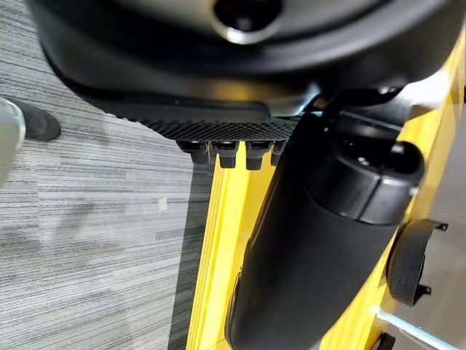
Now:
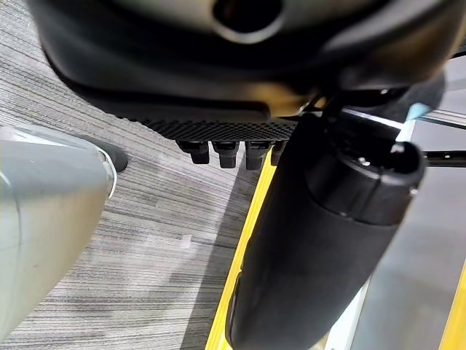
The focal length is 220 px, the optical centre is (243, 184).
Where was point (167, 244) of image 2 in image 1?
[145, 210]
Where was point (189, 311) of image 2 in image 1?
[178, 258]
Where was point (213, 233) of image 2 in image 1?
[186, 192]
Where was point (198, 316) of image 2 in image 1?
[186, 259]
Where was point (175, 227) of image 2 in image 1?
[149, 193]
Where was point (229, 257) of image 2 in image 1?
[204, 209]
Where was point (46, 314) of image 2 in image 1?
[53, 288]
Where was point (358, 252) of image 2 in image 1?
on the gripper
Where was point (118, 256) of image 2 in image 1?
[103, 228]
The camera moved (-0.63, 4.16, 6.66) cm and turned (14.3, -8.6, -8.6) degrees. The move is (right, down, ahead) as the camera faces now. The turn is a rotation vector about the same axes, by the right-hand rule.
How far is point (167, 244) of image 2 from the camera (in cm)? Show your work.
In image 1: (145, 210)
Lens distortion: small
Corrected for the turn = (145, 210) rotated by (-14.3, 8.6, 8.6) degrees = (172, 252)
Disparity in y = 252 - 244 = 8 px, too small to triangulate
Depth: about 61.1 cm
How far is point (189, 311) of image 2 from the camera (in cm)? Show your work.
In image 1: (178, 258)
Lens distortion: small
Corrected for the turn = (178, 258) rotated by (-14.3, 8.6, 8.6) degrees = (192, 312)
Disparity in x = 192 - 189 = 3 px, too small to triangulate
Depth: about 67.4 cm
